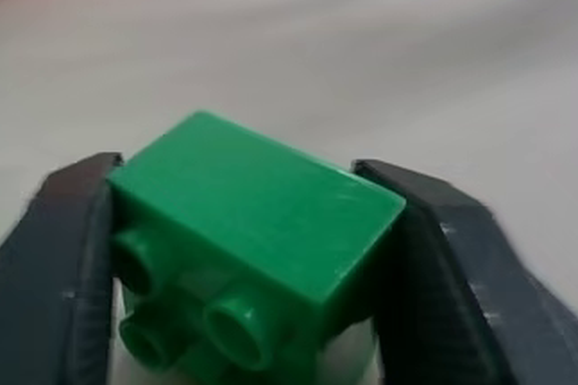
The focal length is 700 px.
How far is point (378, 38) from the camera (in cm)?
16.3
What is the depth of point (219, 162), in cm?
9.7
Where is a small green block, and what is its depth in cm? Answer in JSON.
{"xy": [256, 242], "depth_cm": 8.3}
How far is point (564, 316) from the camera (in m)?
0.07
